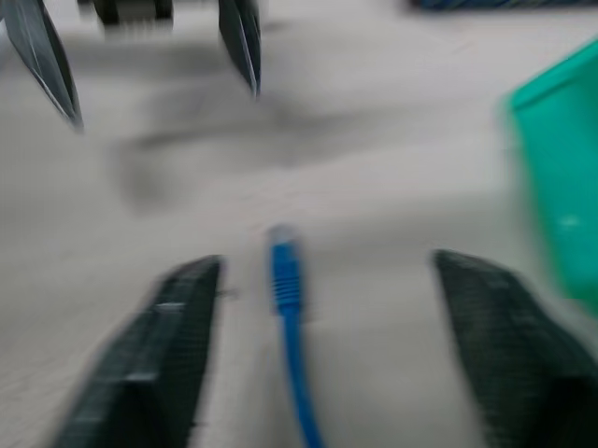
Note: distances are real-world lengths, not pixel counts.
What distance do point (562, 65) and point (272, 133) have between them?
0.140m

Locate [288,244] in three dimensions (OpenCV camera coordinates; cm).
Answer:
(-0.2, 0.8, 14.0)

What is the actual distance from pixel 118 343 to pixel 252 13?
153 mm

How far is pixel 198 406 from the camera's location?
78 mm

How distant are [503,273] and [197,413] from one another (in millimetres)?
71

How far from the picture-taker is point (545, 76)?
174 mm

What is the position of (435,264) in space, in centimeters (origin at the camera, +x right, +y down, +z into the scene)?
(3.8, 1.1, 9.9)

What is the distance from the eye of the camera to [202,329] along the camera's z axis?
82mm

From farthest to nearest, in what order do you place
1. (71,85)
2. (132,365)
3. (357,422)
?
(71,85)
(357,422)
(132,365)

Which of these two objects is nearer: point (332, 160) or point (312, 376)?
point (312, 376)

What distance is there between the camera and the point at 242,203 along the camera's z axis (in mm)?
158

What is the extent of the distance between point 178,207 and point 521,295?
0.127m

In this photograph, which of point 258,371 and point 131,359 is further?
point 258,371

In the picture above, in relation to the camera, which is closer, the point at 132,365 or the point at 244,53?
the point at 132,365

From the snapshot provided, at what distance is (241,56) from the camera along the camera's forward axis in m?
0.157

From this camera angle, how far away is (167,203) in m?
0.156

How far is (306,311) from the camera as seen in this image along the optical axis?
0.400 feet

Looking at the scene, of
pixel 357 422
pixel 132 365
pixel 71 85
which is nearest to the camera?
pixel 132 365

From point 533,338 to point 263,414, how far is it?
7.0 cm

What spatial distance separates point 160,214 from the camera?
152 millimetres

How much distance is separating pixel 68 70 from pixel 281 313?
0.121m

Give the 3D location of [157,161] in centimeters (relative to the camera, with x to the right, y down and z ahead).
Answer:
(-6.5, -3.0, 17.4)

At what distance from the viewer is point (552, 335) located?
62 mm
